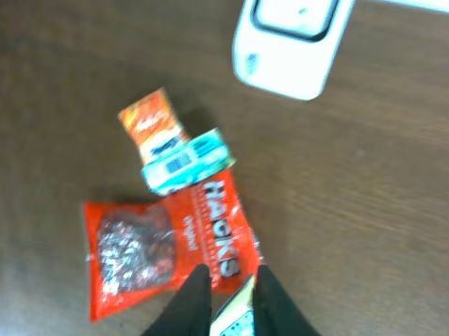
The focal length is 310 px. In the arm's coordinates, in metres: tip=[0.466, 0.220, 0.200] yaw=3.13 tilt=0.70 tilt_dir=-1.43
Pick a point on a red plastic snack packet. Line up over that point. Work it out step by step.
Red plastic snack packet: pixel (154, 239)
Where the gripper would land: (259, 261)
Gap right in the picture ~ -0.092 m
Gap up in the picture ~ 0.019 m
Picture right, in the arm's axes = (cos(yaw), sin(yaw)) = (cos(3.13), sin(3.13)) = (-1.000, 0.012)
Picture up, in the arm's axes = (-sin(yaw), cos(yaw)) = (-0.012, -1.000)
Move = gap right * picture right + gap up * picture up = -0.092 * (-1.000, 0.012) + 0.019 * (-0.012, -1.000) = (0.092, -0.020) m
New position = tip + move = (0.466, 0.220) + (0.092, -0.020) = (0.558, 0.200) m
Length of the move = sqrt(0.092**2 + (-0.020)**2) = 0.094 m
Lined up before the move (within 0.02 m)? 0.094 >= 0.02, so no
